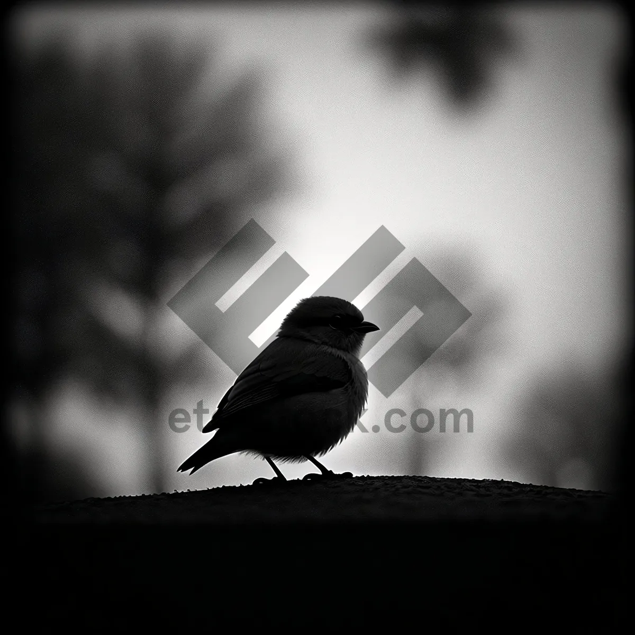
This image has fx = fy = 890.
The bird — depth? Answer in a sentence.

Measured from the camera, the bird is 40.9 centimetres away.

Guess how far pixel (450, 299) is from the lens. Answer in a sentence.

By my estimate, pixel (450, 299) is 48.8 centimetres from the camera.

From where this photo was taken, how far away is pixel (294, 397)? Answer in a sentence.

By my estimate, pixel (294, 397) is 40.7 centimetres from the camera.

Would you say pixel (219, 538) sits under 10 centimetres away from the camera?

no

